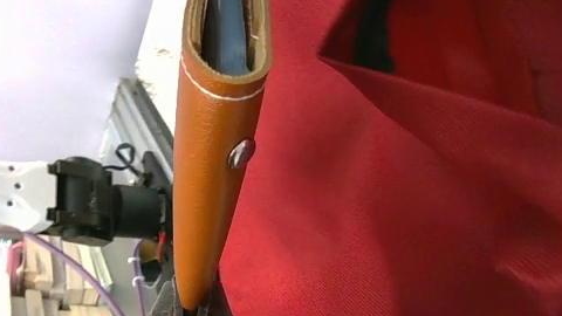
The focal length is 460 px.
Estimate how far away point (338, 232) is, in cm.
22.7
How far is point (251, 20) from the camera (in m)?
0.082
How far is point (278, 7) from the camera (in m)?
0.261
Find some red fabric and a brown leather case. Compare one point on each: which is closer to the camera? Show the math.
Red fabric: at (365, 233), depth ≈ 21.2 cm
Brown leather case: at (217, 104), depth ≈ 7.7 cm
Comparison: 7.7 < 21.2
Closer to the camera: brown leather case
